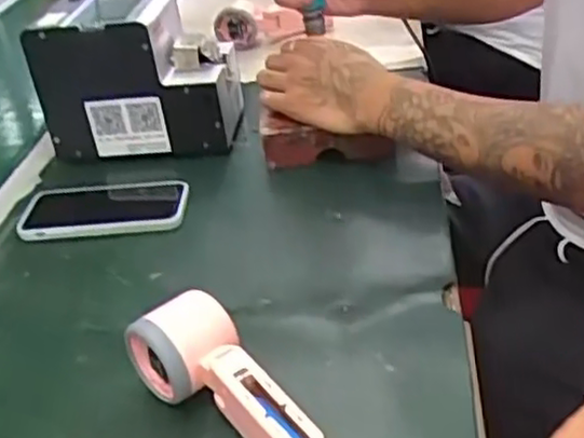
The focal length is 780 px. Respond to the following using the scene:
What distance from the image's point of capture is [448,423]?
0.45m

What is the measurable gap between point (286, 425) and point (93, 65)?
458 millimetres

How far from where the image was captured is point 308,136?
73.3cm

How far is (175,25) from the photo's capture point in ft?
2.72

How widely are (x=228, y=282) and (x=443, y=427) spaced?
22.0cm

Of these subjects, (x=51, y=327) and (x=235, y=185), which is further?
(x=235, y=185)

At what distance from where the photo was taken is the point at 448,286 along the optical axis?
0.56 meters

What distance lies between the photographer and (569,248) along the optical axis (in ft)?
2.57

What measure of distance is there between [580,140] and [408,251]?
156 mm

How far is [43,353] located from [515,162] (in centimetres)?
38.1

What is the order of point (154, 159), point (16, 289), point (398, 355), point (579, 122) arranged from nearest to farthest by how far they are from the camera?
point (398, 355) < point (579, 122) < point (16, 289) < point (154, 159)

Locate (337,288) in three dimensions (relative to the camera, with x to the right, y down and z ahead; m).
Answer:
(0.034, 0.052, 0.583)

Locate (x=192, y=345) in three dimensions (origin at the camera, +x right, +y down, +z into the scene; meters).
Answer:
(-0.062, 0.080, 0.494)

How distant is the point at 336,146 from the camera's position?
0.74 metres

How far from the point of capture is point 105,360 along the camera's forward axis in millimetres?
549

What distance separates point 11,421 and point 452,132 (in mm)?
392

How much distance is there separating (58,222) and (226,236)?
0.502ft

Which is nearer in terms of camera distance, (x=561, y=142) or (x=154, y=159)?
(x=561, y=142)

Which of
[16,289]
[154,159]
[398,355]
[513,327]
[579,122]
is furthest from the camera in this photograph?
[154,159]

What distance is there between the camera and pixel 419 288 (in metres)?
0.57

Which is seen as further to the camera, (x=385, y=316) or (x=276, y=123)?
(x=276, y=123)

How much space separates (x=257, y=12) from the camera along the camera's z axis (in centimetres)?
106.3

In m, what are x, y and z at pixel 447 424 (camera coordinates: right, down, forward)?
(0.092, 0.122, 0.454)
